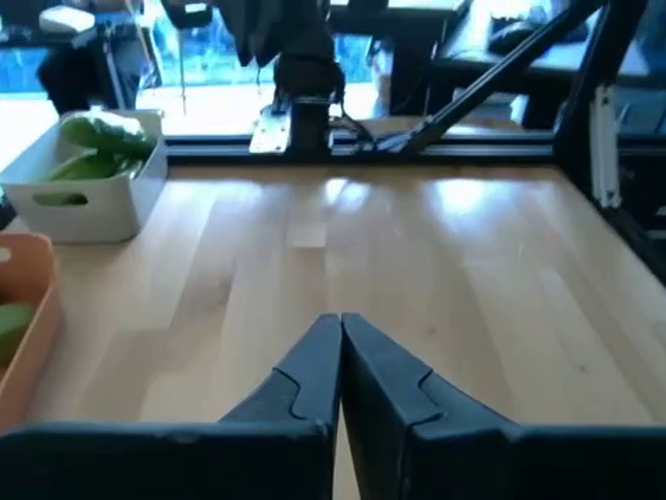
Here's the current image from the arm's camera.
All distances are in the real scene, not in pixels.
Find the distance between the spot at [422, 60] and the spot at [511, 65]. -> 31.7 cm
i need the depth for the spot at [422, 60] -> 84.5 cm
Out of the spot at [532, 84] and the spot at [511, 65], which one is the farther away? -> The spot at [532, 84]
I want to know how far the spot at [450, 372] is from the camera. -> 36.1 cm
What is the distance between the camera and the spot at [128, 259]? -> 46.0 cm
